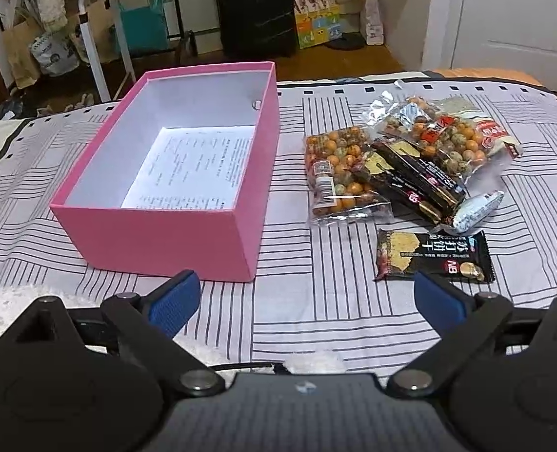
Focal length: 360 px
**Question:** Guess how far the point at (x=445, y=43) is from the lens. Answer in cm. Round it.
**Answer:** About 125 cm.

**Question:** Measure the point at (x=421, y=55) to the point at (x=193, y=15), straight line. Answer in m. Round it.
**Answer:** Around 1.09 m, point to point.

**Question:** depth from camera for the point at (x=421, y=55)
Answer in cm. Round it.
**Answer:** Around 132 cm.

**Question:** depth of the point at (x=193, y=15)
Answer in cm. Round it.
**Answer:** Roughly 153 cm from the viewpoint.

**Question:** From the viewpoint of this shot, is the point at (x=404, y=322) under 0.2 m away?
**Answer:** no

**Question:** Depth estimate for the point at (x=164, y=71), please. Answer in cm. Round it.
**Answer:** I'd say 48 cm.

